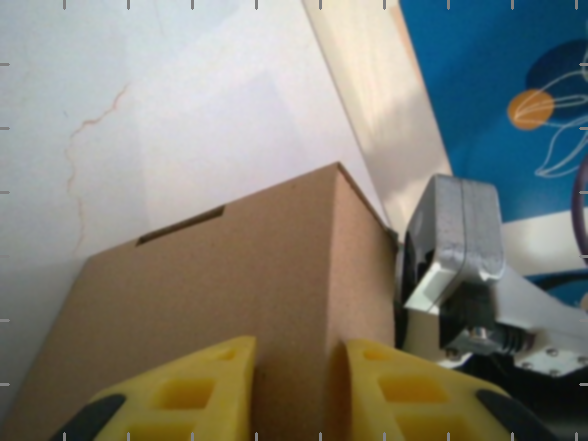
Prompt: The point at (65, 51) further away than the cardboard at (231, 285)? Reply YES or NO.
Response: YES

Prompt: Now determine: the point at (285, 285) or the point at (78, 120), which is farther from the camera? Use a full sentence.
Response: Of the two, the point at (285, 285) and the point at (78, 120), the farther is the point at (78, 120).

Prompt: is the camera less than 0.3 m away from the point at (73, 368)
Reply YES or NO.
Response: YES

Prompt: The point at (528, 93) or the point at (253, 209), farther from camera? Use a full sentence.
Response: Of the point at (528, 93) and the point at (253, 209), the camera is farther from the point at (528, 93).

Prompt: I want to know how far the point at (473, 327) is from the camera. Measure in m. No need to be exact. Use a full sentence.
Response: Along the camera's viewing axis, the point at (473, 327) is 0.12 m out.

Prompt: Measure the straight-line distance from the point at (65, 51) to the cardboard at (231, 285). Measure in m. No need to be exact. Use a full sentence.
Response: A string stretched from the point at (65, 51) to the cardboard at (231, 285) would measure 0.19 m.

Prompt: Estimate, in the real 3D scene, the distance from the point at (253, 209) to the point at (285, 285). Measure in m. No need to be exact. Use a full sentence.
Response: distance from the point at (253, 209) to the point at (285, 285) is roughly 0.04 m

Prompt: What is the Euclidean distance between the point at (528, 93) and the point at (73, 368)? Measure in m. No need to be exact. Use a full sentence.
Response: A string stretched from the point at (528, 93) to the point at (73, 368) would measure 0.66 m.

